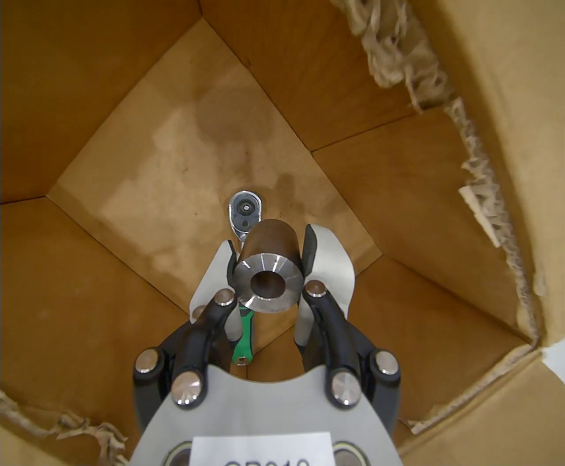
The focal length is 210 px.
Measured point to point, the spot at <450, 370> and the ratchet wrench near <245, 212> are 195 mm apart.
The estimated distance from the metal cylinder near <269, 265> to the spot at <136, 126> is 192 mm.
In this image, the depth of the spot at <378, 279> is roughly 234 mm.
